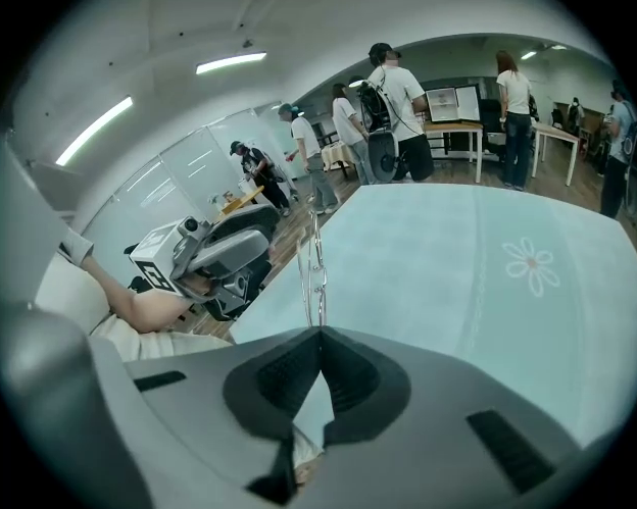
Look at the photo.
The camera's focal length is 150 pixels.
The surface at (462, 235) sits 11.3 inches from the camera.
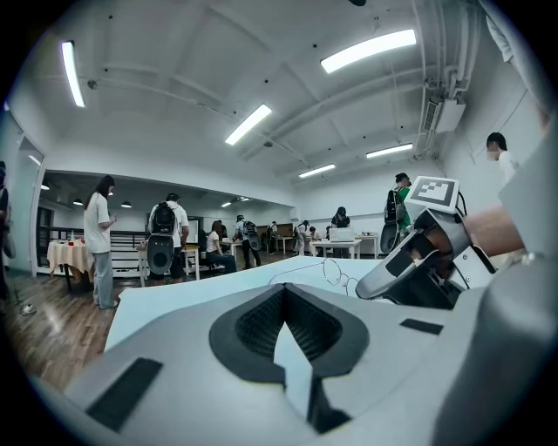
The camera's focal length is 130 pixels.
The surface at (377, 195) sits 152.2 inches from the camera.
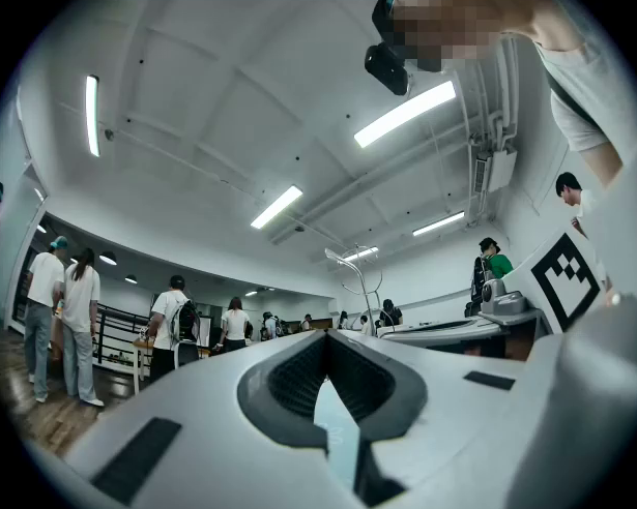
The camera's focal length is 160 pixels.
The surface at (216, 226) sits 122.4 inches from the camera.
